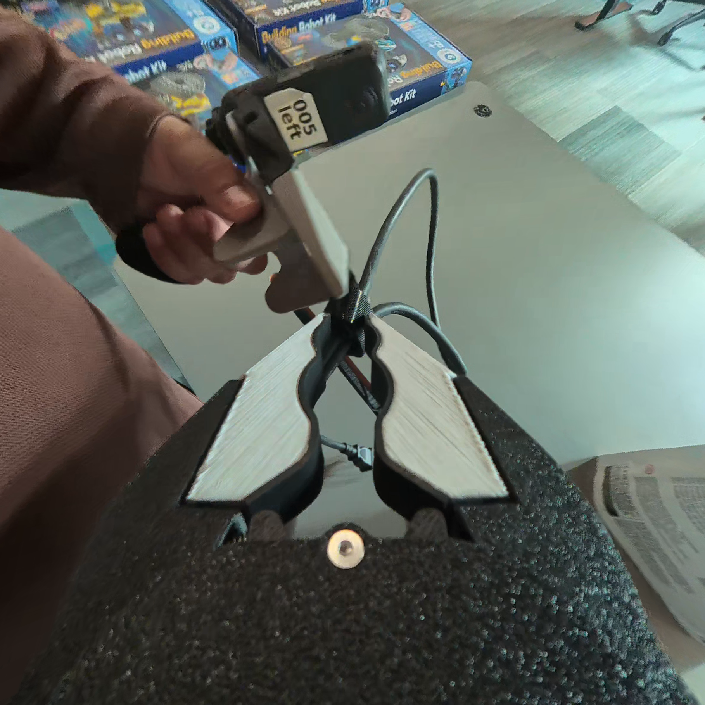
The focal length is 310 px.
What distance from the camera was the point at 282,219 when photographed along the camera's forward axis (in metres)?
0.148

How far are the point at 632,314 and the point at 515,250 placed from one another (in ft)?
0.633

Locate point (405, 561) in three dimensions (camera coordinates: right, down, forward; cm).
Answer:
(0.8, 3.4, 5.1)

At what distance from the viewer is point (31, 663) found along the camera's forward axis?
12.7cm

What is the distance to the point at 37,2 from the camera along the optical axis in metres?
0.573

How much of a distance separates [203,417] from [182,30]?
2.594 ft

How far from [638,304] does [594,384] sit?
0.164m

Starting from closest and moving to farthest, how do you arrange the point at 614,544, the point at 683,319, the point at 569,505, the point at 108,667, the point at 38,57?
the point at 108,667, the point at 569,505, the point at 38,57, the point at 614,544, the point at 683,319

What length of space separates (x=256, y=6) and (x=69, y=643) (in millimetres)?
910

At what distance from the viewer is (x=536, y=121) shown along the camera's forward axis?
5.627 feet

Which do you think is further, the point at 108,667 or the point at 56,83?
the point at 56,83

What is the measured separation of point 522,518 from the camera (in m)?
0.061

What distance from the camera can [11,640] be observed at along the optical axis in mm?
124

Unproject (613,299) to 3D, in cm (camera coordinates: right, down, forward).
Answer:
(39.1, -8.1, 47.6)

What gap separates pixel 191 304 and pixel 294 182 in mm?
332

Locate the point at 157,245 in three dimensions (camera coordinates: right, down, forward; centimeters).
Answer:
(-12.1, -6.6, 18.9)

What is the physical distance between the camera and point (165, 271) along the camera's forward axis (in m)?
0.199

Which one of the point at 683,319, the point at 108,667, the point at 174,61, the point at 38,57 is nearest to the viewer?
the point at 108,667

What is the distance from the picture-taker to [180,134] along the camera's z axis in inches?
6.71

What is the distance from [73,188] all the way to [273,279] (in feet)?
0.444

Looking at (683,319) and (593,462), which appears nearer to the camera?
(593,462)

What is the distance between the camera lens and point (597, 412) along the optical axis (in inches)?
16.28

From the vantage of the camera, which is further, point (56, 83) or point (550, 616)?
point (56, 83)
